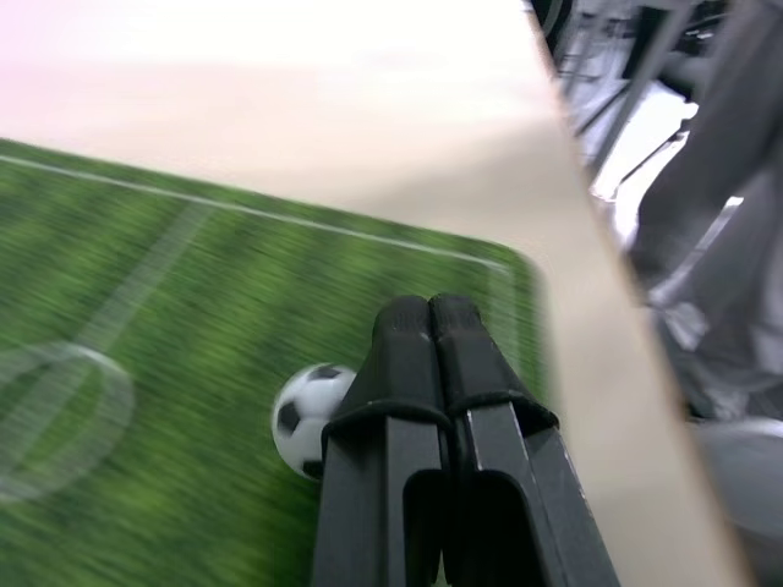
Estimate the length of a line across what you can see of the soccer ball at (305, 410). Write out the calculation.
True size ≈ 2.4 cm
Endpoints: (287, 462), (323, 364)
Apparent size = √((323 − 287)² + (462 − 364)²) = 104 px
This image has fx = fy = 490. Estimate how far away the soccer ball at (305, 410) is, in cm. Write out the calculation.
Distance from the camera = focal length × true size ÷ apparent size = 490 × 2.4 ÷ 104 = 11.3 cm
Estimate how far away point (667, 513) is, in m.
0.111
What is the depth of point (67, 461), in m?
0.104
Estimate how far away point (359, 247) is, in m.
0.167
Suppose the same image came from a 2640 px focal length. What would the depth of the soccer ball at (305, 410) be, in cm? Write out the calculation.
Distance from the camera = focal length × true size ÷ apparent size = 2640 × 2.4 ÷ 104 = 60.9 cm
